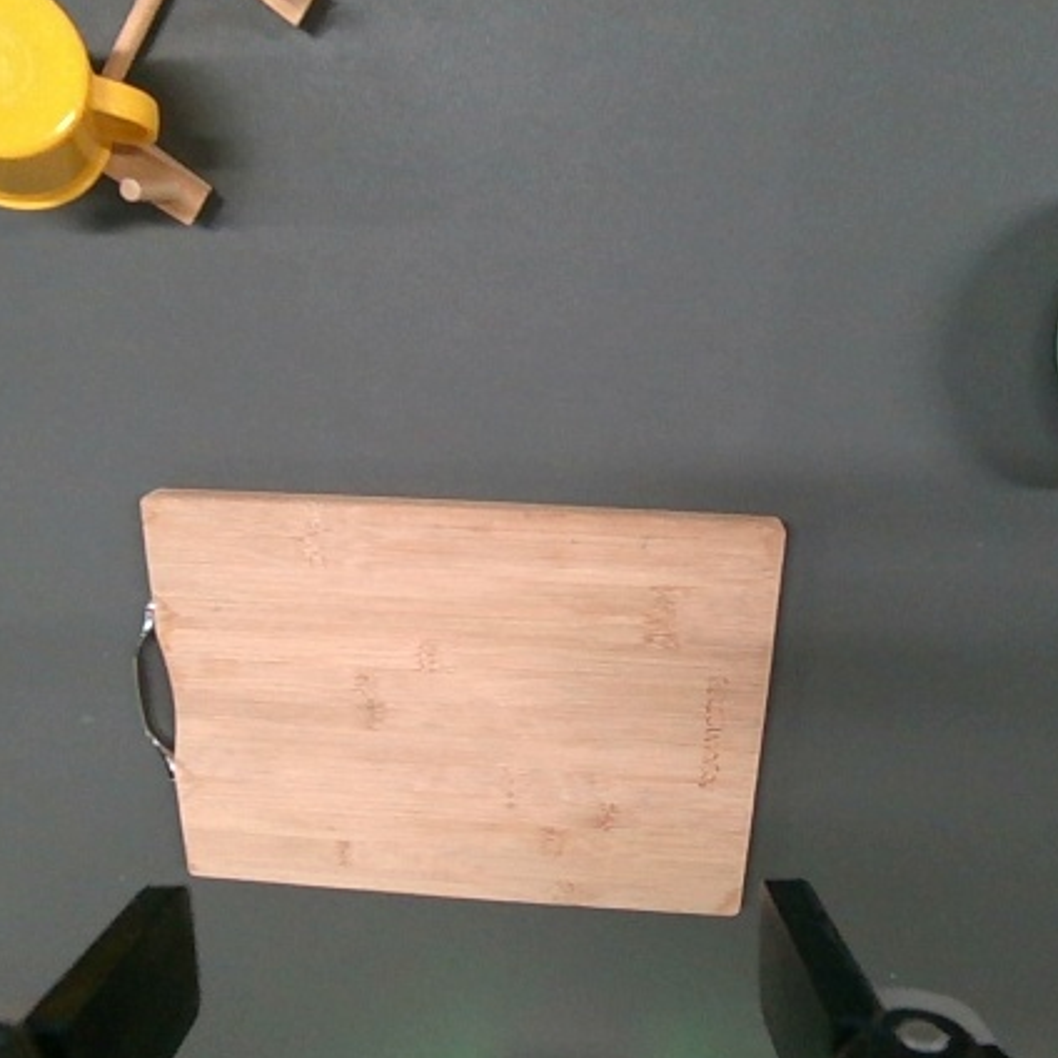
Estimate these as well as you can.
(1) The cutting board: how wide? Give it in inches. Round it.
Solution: About 13 in.
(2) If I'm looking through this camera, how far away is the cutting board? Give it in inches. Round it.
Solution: I'd estimate 21 in.
